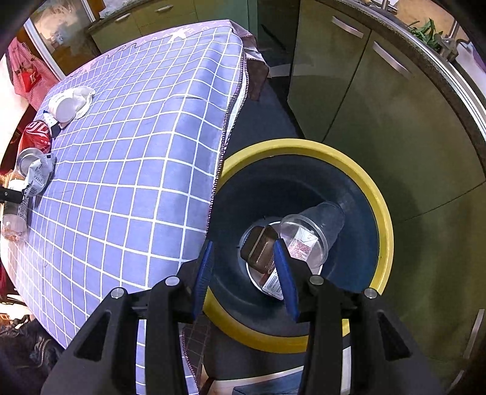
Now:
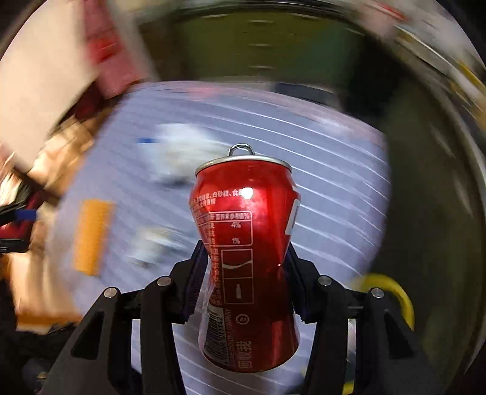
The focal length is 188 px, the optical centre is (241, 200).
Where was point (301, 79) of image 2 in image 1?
hidden
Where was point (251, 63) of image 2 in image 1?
hidden
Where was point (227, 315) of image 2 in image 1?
moved
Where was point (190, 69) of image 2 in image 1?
hidden
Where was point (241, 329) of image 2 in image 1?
moved
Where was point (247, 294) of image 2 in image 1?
moved
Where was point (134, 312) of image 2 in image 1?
on the gripper
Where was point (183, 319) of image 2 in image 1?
on the gripper
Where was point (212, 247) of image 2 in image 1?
moved
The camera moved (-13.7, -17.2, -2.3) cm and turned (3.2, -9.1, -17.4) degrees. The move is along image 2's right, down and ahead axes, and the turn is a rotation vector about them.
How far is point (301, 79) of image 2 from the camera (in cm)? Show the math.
Same point in image 1: hidden, so can't triangulate
Depth ~ 129.5 cm
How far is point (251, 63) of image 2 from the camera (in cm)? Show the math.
Same point in image 1: hidden, so can't triangulate
Depth ~ 124.5 cm
